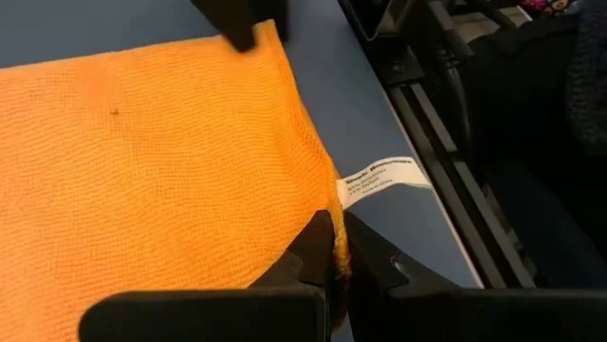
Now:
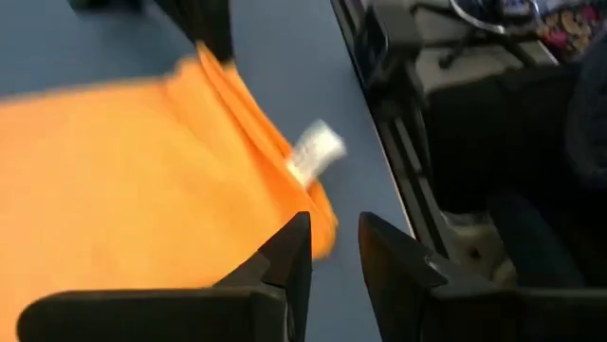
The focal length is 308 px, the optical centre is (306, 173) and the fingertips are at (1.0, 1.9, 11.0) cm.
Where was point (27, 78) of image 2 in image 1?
out of view
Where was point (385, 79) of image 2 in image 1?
[397, 26]
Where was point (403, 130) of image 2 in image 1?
[425, 100]
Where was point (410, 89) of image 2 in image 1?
[438, 35]
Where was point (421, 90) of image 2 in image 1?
[456, 35]
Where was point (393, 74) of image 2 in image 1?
[406, 18]
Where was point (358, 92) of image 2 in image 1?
[359, 52]
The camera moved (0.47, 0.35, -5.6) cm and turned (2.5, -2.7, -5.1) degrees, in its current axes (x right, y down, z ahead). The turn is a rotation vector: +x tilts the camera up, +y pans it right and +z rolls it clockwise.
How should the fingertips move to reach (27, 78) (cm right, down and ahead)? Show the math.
Match in image 1: out of view, so can't triangulate
Depth by eye ≈ 22.0 cm
Right of the camera ≈ -20.2 cm
Down from the camera ≈ -6.8 cm
From the fingertips = (right, down, depth) − fingertips = (-20.2, -6.8, 22.0) − (1.0, 1.9, 11.0) = (-21.2, -8.7, 11.0) cm
Is that point where the fingertips would close? no
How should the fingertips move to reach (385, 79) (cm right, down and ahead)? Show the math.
Match in image 1: (397, 26)
Lens distortion: small
With the camera's turn undone = (397, 26) rotated by (-2.5, 2.7, 5.1) degrees = (423, 49)
Disparity in x = 423 − 385 = 38 px
Pixels from centre = 423 − 306 = 117 px
Depth = (focal length × move right − pixels from centre × move ahead) / disparity = (308 × 0.47 − 117 × (-5.6)) / 38 = (144.76 − (-655.2)) / 38 = 799.96 / 38 = 21.1 cm
Right of the camera = (x − centre x) × depth / focal length = (385 − 306) × 21.1 / 308 = 5.4 cm
Down from the camera = (y − centre y) × depth / focal length = (79 − 173) × 21.1 / 308 = -6.4 cm
From the fingertips = (right, down, depth) − fingertips = (5.4, -6.4, 21.1) − (1.0, 1.9, 11.0) = (4.4, -8.3, 10.1) cm
Is that point where the fingertips would close? no
